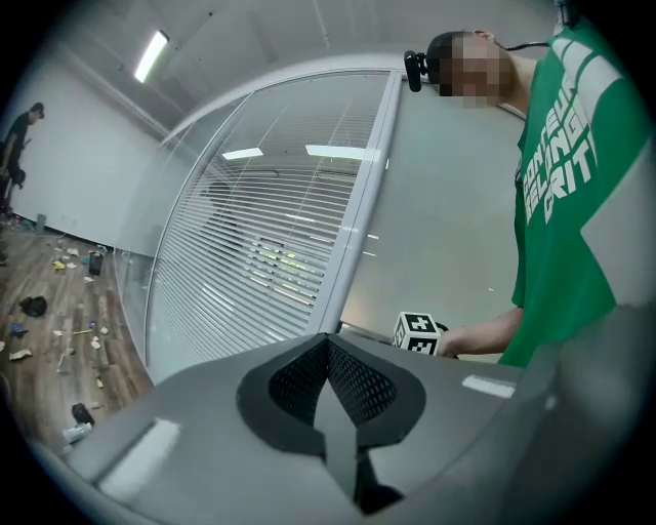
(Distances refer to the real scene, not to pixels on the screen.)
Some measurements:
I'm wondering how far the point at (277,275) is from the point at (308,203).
0.231 m
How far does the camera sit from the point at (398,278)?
0.378 m
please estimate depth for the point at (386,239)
0.403 m
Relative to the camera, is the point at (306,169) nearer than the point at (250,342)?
no
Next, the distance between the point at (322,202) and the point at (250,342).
0.477 m
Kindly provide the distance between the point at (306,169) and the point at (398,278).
0.444 m
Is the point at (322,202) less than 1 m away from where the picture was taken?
yes
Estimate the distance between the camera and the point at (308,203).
0.448 m
